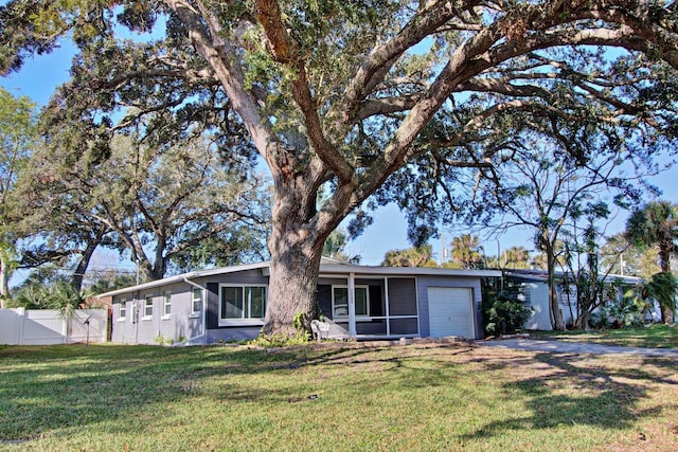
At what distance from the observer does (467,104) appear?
15.6 m

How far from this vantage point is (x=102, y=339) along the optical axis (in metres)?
25.4

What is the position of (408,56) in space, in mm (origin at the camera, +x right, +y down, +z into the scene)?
(2068, -5052, 15211)

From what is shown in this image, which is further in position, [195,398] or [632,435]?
[195,398]

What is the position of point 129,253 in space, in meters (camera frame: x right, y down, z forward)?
(-12.75, 1.68, 31.11)

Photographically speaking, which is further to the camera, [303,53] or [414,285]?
[414,285]

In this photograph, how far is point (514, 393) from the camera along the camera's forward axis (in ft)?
24.9

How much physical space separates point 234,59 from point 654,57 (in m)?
8.21

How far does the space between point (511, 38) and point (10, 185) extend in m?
23.0

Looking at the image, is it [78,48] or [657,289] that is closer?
[78,48]

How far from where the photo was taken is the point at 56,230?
87.6ft

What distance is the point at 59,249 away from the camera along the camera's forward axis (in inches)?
1163

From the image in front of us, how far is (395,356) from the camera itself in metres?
10.5

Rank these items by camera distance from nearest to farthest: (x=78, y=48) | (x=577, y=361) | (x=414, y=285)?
(x=577, y=361)
(x=78, y=48)
(x=414, y=285)

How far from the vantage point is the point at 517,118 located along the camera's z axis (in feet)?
47.1

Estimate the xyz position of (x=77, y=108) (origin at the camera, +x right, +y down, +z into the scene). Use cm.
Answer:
(-668, -301, 1305)

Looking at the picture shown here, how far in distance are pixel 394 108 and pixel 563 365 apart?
7097mm

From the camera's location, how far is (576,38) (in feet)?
31.4

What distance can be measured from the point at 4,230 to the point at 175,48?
715cm

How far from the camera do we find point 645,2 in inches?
305

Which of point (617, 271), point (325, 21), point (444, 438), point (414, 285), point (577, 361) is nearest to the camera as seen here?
point (444, 438)

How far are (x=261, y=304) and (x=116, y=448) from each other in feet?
40.8

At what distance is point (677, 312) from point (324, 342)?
76.3 ft
